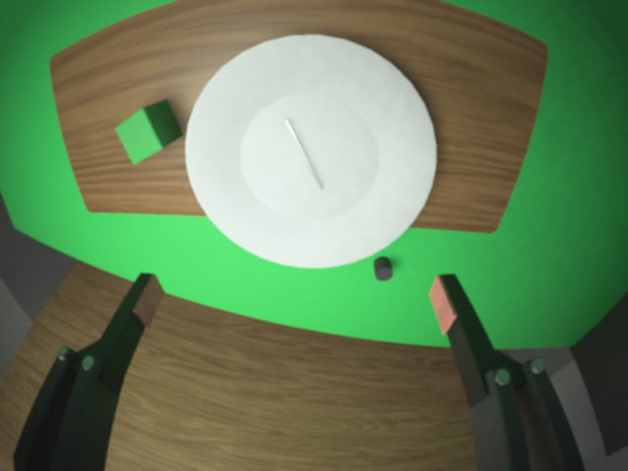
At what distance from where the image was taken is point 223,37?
161 mm

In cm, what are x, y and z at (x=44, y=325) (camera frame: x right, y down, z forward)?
(-70.2, 23.4, 40.2)

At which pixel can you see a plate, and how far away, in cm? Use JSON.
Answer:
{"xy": [340, 136], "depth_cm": 20.7}

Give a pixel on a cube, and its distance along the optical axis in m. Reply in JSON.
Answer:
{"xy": [149, 130], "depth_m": 0.172}

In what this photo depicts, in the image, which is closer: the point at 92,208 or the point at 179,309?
the point at 92,208

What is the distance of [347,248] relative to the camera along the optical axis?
261mm

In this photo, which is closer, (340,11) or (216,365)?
(340,11)

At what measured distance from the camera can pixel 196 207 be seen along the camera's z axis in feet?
0.856

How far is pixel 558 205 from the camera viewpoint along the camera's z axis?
228mm

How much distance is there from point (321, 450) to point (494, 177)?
0.577m

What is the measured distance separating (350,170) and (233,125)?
0.354 ft

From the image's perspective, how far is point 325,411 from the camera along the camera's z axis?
0.505 meters

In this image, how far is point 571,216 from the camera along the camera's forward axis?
0.234m

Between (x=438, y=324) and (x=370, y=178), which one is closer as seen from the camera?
(x=370, y=178)

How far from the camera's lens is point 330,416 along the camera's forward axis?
49.7cm

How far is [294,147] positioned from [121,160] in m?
0.195

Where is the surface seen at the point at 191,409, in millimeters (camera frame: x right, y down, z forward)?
(-255, 363, 427)

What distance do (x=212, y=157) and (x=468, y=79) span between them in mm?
231

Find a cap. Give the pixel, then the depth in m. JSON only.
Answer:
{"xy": [383, 268], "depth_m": 0.274}

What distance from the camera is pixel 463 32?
0.144m
